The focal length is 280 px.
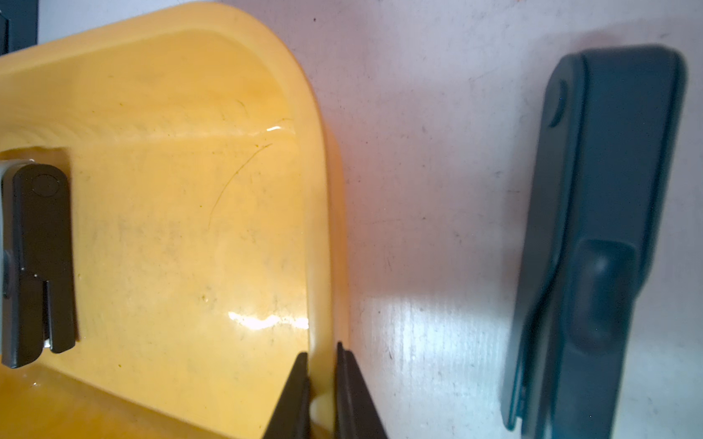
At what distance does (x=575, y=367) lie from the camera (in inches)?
3.96

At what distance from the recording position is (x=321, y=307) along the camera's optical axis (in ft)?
0.262

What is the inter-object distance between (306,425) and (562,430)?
0.092m

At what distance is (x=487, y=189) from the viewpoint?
13.2 centimetres

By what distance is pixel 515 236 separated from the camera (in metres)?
0.132

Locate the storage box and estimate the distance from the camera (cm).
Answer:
(322, 165), 7.8 cm

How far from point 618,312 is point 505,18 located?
0.114m

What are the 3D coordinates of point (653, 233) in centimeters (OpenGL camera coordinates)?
(9.4, -0.4, -9.5)

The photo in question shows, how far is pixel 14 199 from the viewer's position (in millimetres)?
167

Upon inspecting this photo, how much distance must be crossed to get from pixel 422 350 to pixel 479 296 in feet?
0.126

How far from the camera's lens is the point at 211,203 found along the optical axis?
6.22 inches

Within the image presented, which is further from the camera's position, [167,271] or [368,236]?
[167,271]

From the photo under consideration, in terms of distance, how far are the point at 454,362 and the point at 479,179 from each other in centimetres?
8.4

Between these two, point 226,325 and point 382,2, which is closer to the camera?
point 382,2

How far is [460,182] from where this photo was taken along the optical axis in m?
0.135

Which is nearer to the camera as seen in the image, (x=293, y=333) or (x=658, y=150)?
(x=658, y=150)

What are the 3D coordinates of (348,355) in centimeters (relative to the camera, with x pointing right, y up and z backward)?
(-0.1, -4.0, -9.1)

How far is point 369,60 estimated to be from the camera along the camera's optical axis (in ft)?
0.457
